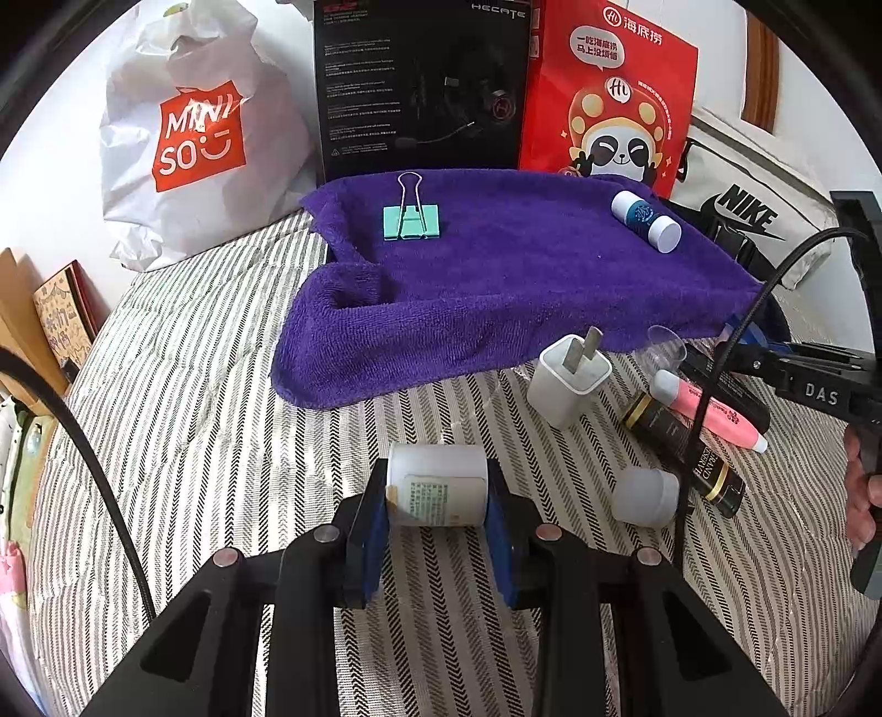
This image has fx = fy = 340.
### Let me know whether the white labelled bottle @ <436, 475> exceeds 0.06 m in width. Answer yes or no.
No.

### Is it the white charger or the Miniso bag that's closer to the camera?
I'd say the white charger.

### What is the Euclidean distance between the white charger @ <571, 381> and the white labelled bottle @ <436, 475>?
About 0.064 m apart.

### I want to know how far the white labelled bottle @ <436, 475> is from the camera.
It's roughly 0.101 m from the lens.

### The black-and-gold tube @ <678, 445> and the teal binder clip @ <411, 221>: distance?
About 0.224 m.

